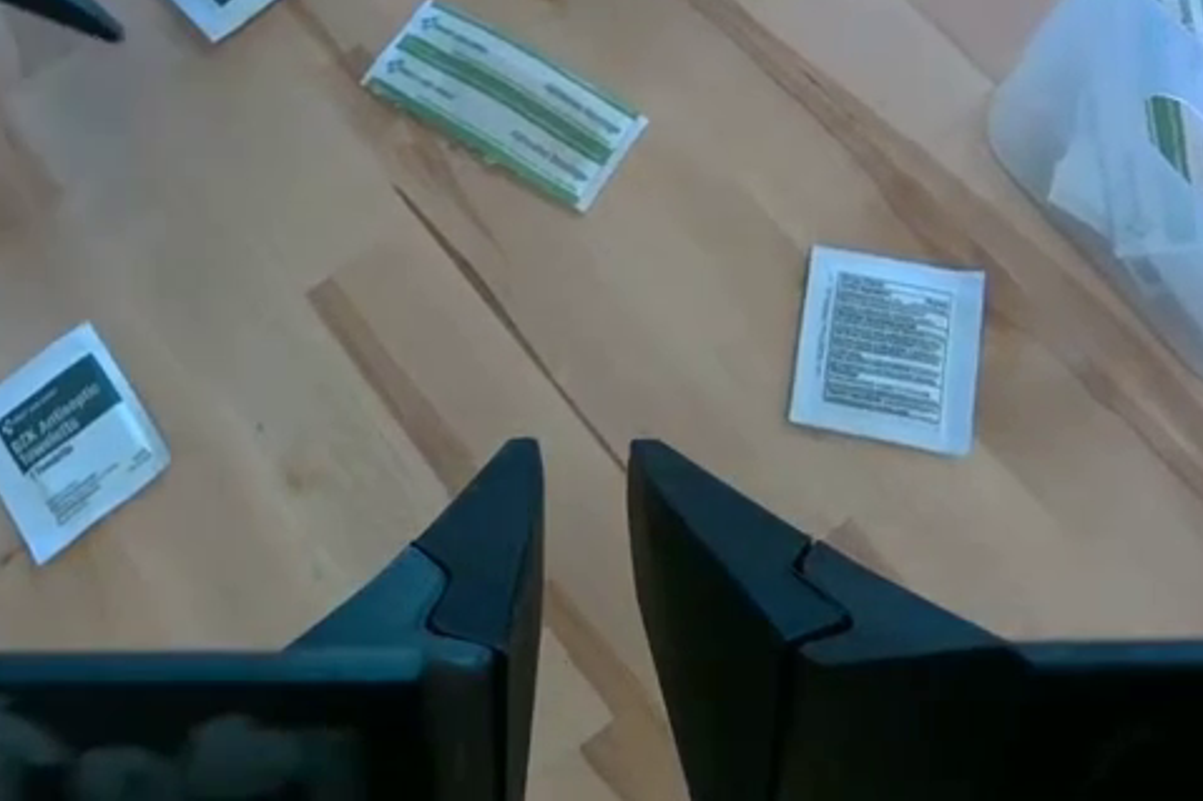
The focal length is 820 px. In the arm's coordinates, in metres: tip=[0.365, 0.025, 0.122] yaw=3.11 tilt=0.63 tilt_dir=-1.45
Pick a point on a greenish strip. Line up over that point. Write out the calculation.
Greenish strip: at (473, 74)
Spot straight below the gripper: (610, 526)
Error right in the picture ≈ -0.043 m
Error up in the picture ≈ 0.147 m
Picture right, in the arm's axes = (cos(yaw), sin(yaw)) = (cos(3.11), sin(3.11)) = (-1.000, 0.032)
Picture up, in the arm's axes = (-sin(yaw), cos(yaw)) = (-0.032, -1.000)
Move = error right * picture right + error up * picture up = -0.043 * (-1.000, 0.032) + 0.147 * (-0.032, -1.000) = (0.038, -0.148) m
New position = tip + move = (0.365, 0.025) + (0.038, -0.148) = (0.403, -0.123) m
Length of the move = sqrt(0.038^2 + (-0.148)^2) = 0.153 m
Lined up before the move (within 0.02 m)? 0.153 >= 0.02, so no
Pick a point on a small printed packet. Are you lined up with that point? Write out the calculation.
Small printed packet: at (61, 435)
Spot straight below the gripper: (610, 526)
Error right in the picture ≈ -0.167 m
Error up in the picture ≈ 0.026 m
Picture right, in the arm's axes = (cos(yaw), sin(yaw)) = (cos(3.11), sin(3.11)) = (-1.000, 0.032)
Picture up, in the arm's axes = (-sin(yaw), cos(yaw)) = (-0.032, -1.000)
Move = error right * picture right + error up * picture up = -0.167 * (-1.000, 0.032) + 0.026 * (-0.032, -1.000) = (0.166, -0.031) m
New position = tip + move = (0.365, 0.025) + (0.166, -0.031) = (0.531, -0.006) m
Length of the move = sqrt(0.166^2 + (-0.031)^2) = 0.169 m
Lined up (within 0.02 m)? 0.169 >= 0.02, so no
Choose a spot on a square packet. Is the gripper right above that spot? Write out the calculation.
Square packet: at (887, 357)
Spot straight below the gripper: (610, 526)
Error right in the picture ≈ 0.083 m
Error up in the picture ≈ 0.049 m
Picture right, in the arm's axes = (cos(yaw), sin(yaw)) = (cos(3.11), sin(3.11)) = (-1.000, 0.032)
Picture up, in the arm's axes = (-sin(yaw), cos(yaw)) = (-0.032, -1.000)
Move = error right * picture right + error up * picture up = 0.083 * (-1.000, 0.032) + 0.049 * (-0.032, -1.000) = (-0.085, -0.046) m
New position = tip + move = (0.365, 0.025) + (-0.085, -0.046) = (0.280, -0.021) m
Length of the move = sqrt((-0.085)^2 + (-0.046)^2) = 0.097 m
Lined up (within 0.02 m)? 0.097 >= 0.02, so no
